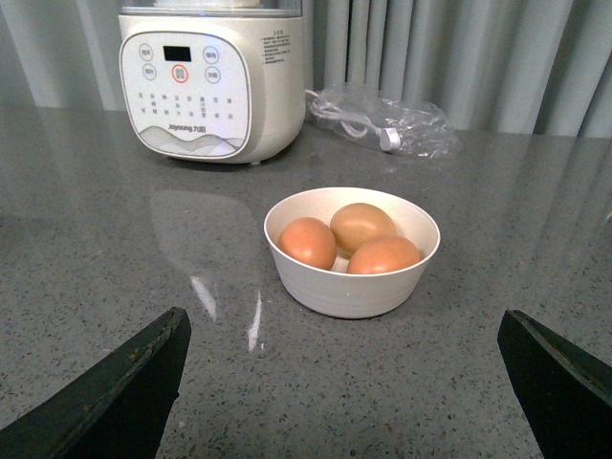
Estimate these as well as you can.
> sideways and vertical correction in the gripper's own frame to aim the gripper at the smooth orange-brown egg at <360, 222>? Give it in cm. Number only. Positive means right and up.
3.0, -6.3
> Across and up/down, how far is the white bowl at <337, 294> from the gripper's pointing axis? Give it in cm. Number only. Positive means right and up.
1.0, -7.7
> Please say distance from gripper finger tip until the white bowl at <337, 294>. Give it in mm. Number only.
131
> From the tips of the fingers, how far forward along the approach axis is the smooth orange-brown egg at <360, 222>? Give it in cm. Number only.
17.2
